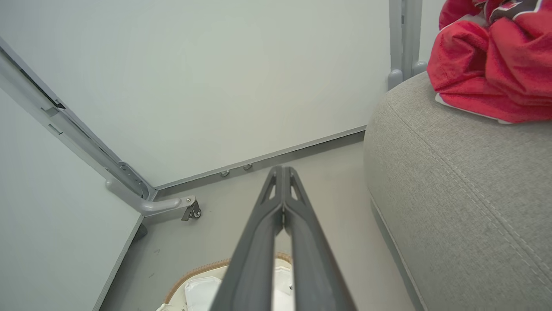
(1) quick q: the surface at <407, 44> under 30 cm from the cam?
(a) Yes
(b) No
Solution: b
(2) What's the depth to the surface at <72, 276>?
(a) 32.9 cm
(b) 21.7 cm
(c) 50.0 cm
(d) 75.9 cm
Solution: c
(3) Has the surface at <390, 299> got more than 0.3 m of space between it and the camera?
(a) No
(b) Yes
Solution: b
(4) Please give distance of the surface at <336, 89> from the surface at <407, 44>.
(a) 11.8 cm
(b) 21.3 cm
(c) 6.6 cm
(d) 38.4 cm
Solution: b
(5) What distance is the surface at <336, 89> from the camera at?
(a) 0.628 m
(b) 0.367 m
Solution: a
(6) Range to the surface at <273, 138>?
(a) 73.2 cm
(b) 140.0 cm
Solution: a
